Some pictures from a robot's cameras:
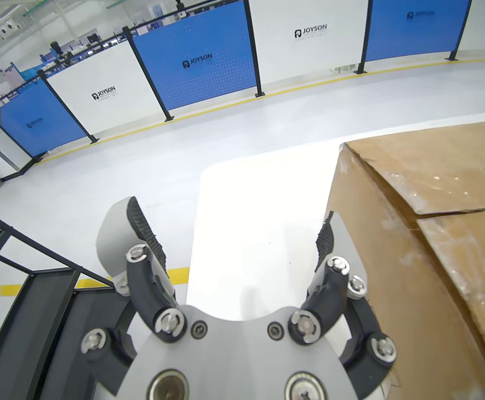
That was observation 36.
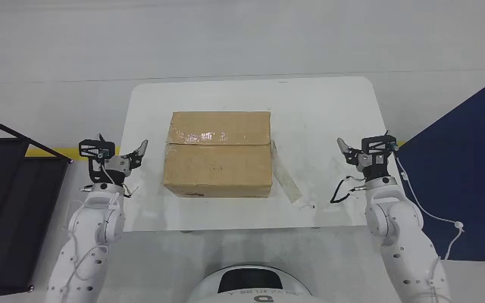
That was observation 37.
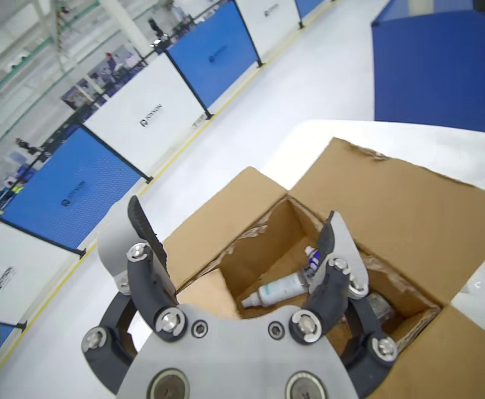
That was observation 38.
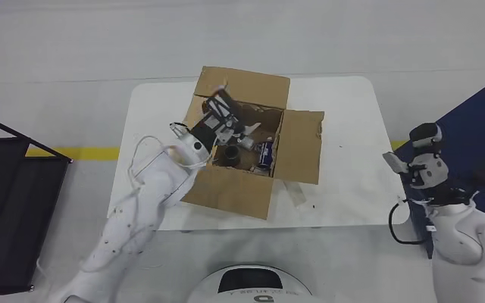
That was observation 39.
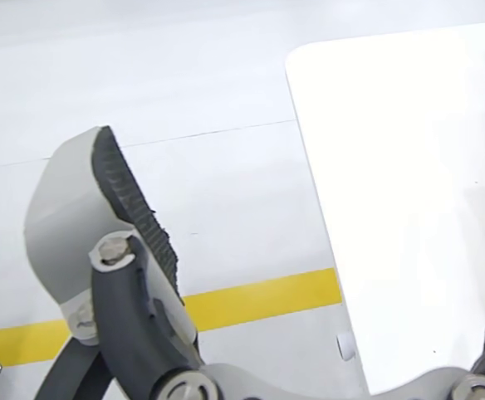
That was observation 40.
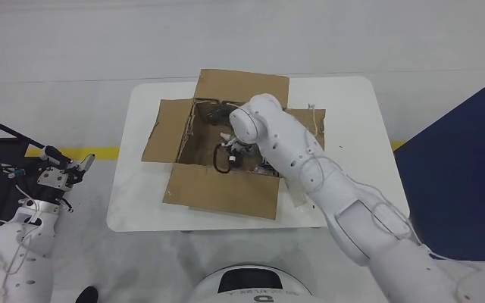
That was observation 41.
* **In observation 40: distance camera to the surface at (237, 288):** 4 feet.
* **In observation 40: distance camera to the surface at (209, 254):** 4 feet.
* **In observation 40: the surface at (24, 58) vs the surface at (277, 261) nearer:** The surface at (277, 261).
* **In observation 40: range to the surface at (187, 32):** 6 feet.
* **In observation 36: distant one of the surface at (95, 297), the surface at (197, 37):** The surface at (197, 37).
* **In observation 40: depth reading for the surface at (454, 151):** 1 foot.
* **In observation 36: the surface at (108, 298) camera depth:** 3 feet.
